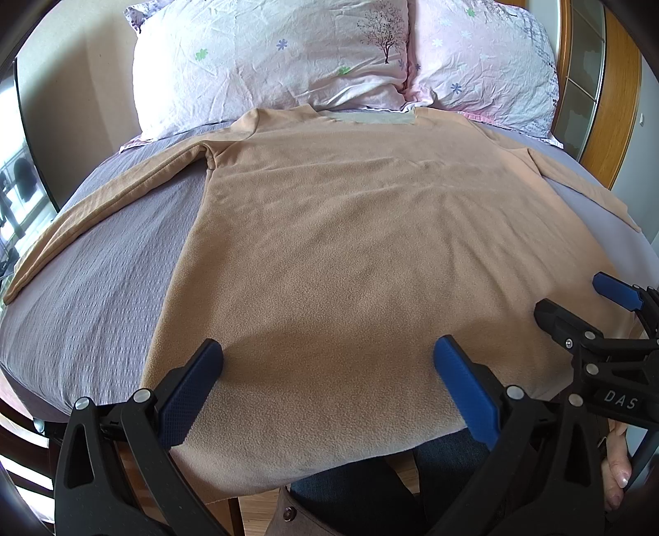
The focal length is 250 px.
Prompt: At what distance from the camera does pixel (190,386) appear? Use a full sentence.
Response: The z-distance from the camera to pixel (190,386) is 7.8 cm.

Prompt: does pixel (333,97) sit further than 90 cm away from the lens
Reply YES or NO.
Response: NO.

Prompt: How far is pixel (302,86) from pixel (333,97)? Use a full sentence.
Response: The segment joining pixel (302,86) and pixel (333,97) has a length of 5.9 cm.

